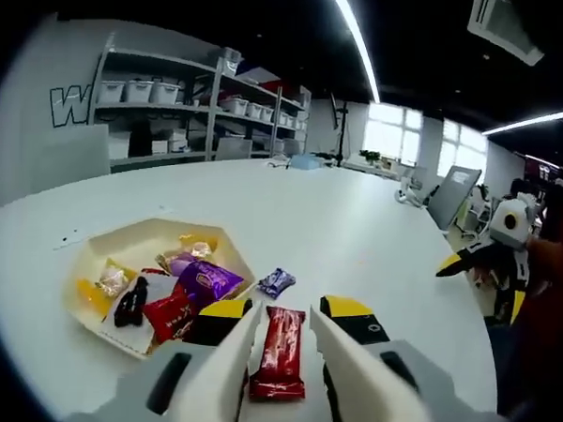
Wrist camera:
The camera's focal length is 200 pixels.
Next, the distance between the surface at (266, 252) and the surface at (166, 245). Answer: ~0.5 ft
the depth at the surface at (446, 149)? Answer: ~12.5 ft
Along the viewing direction, how far away is the surface at (166, 245)? Answer: ~0.8 ft
How far is the surface at (315, 115) located from the surface at (124, 262)? Answer: ~18.3 ft
Please tell me the depth of the surface at (315, 115) as seen from the camera. Answer: ~16.3 ft
From where this photo was taken, how far away is the surface at (266, 252)? Answer: ~0.9 ft
I'd like to know the distance between the surface at (371, 153) and the surface at (351, 68). Answer: ~6.3 ft
Estimate the distance between the camera and the surface at (351, 68). Answer: ~10.4 ft
